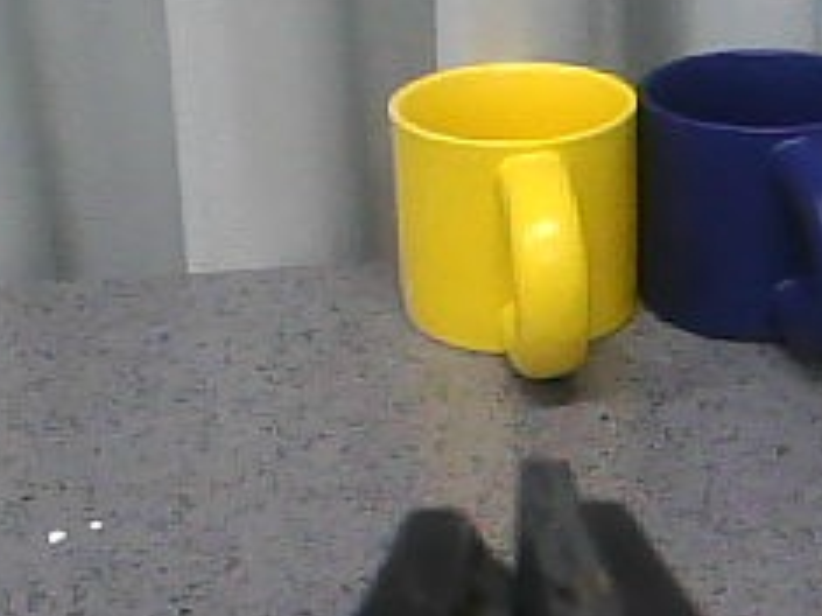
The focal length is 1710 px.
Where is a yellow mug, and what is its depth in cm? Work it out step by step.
Position in the image: (515, 152)
Edges: (400, 220), (634, 220)
Size in pixels = 634 - 400 = 234 px
Physical size ≈ 8.3 cm
Distance from the camera = focal length × physical size / size in pixels = 1710 × 8.3 / 234 = 60.7 cm
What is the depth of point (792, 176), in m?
0.561
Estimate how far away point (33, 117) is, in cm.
67.4
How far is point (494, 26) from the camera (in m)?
0.646
